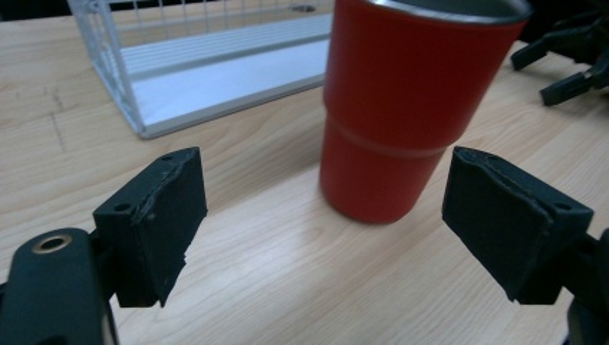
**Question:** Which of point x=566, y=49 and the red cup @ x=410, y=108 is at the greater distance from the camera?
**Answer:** Point x=566, y=49

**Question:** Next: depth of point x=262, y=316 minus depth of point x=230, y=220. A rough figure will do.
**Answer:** -43 millimeters

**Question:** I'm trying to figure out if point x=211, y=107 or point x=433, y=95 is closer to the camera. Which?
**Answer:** Point x=433, y=95

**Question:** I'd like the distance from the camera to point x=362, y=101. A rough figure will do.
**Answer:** 154 millimeters

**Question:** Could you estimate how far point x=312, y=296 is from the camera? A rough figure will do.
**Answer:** 172 millimeters

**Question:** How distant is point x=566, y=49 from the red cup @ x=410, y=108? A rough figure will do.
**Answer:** 395 millimeters

